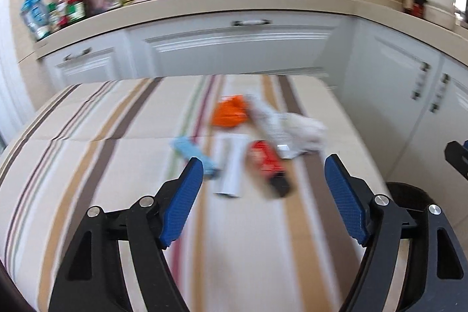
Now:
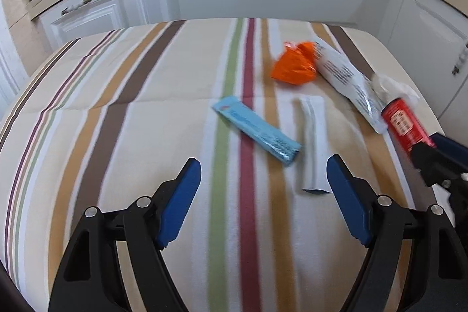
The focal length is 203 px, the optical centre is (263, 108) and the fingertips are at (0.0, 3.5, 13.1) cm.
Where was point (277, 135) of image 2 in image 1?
[207, 160]
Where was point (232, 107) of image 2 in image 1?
[183, 143]
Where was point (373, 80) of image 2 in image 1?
[289, 118]
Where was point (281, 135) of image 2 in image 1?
[209, 161]
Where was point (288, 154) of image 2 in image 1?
[209, 172]
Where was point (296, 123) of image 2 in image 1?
[221, 153]
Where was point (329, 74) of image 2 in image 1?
[255, 117]
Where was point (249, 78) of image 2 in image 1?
[199, 123]
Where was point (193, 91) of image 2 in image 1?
[161, 132]
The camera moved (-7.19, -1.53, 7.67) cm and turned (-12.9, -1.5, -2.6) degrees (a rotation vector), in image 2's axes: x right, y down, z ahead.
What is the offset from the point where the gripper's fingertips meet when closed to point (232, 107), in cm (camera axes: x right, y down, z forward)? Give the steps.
In image 1: (183, 143)
Lens distortion: too large to triangulate
Estimated depth ≈ 17.5 cm
Right of the camera = (x − centre x) × depth / focal length = (232 − 263) × 17.5 / 203 = -2.7 cm
Down from the camera = (y − centre y) × depth / focal length = (107 − 108) × 17.5 / 203 = -0.1 cm
From the fingertips = (right, down, depth) − fingertips = (-2.7, -0.1, 17.5) − (0.0, 3.5, 13.1) = (-2.7, -3.6, 4.4) cm
Between the fingers? no
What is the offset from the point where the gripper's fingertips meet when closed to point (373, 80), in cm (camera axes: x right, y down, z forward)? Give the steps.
In image 1: (289, 118)
Lens distortion: too large to triangulate
Estimated depth ≈ 17.5 cm
Right of the camera ≈ 10.7 cm
Down from the camera ≈ -2.7 cm
From the fingertips = (right, down, depth) − fingertips = (10.7, -2.7, 17.5) − (0.0, 3.5, 13.1) = (10.7, -6.2, 4.4) cm
Between the fingers? no
